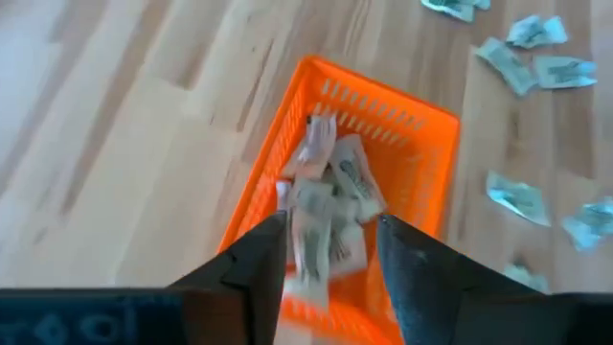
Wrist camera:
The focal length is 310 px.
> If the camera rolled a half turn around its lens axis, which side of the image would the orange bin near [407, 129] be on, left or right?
Left
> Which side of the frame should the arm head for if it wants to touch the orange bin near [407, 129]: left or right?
Right
